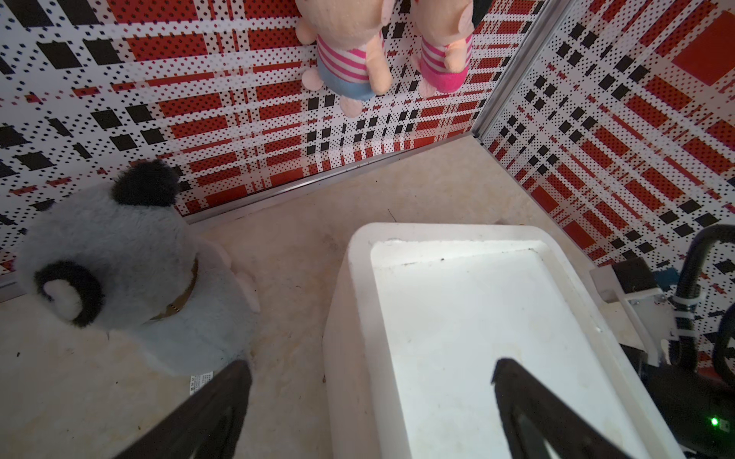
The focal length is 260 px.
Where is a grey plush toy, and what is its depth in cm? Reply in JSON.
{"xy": [116, 265], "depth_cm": 19.0}
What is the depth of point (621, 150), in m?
0.53
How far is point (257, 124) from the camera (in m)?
0.41
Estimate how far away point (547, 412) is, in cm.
6.9
